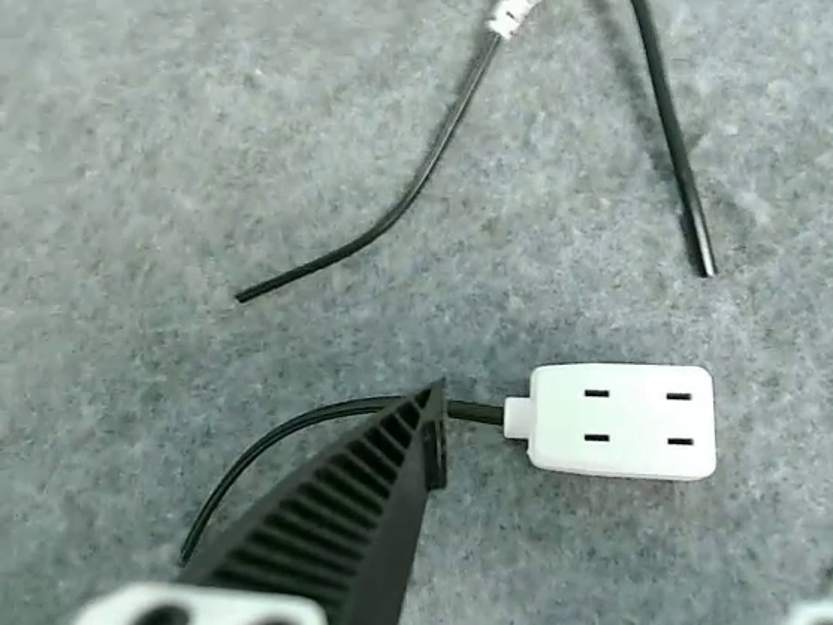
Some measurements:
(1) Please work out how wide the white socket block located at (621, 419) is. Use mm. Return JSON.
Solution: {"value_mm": 30}
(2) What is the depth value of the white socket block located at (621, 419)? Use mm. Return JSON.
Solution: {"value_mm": 181}
